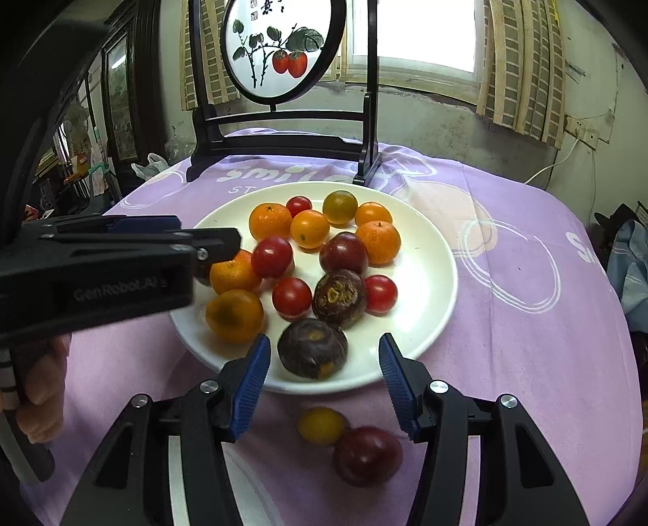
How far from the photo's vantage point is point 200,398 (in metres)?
0.067

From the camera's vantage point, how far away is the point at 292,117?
1.149 feet

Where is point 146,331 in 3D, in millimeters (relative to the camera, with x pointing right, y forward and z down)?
(-168, 186, 52)

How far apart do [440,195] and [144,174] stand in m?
1.275

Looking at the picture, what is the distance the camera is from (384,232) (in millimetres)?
214

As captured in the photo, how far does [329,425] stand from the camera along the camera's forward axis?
0.124m

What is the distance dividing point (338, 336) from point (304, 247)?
0.365 feet

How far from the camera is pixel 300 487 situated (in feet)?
0.359

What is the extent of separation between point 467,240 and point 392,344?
206mm

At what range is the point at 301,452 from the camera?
127 millimetres

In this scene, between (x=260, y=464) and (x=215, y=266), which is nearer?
(x=260, y=464)

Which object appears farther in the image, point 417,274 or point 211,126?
point 211,126

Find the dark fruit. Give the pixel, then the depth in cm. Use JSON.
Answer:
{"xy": [312, 353], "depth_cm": 13.8}

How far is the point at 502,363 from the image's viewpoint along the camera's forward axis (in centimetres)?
15.4

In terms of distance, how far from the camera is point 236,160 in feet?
1.529

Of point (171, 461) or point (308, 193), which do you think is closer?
point (171, 461)

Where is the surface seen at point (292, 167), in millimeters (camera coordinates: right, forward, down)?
(-57, 403, -188)

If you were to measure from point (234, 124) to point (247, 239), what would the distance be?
1100mm

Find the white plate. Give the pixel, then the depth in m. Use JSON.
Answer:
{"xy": [429, 291], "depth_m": 0.195}
